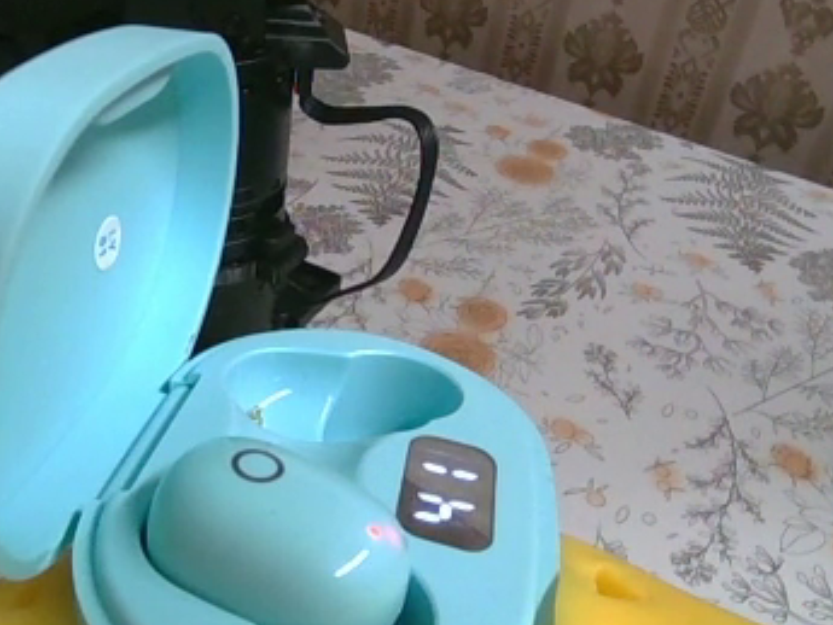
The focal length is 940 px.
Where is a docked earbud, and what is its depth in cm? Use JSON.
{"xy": [261, 532], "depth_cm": 6.9}
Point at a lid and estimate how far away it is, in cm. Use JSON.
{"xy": [56, 254], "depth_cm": 8.2}
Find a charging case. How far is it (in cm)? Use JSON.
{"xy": [39, 387], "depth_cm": 8.3}
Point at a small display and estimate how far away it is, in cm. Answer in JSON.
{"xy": [447, 474], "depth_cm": 8.8}
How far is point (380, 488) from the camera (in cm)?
8.4
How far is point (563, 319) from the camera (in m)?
0.511
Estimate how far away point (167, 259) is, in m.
0.109
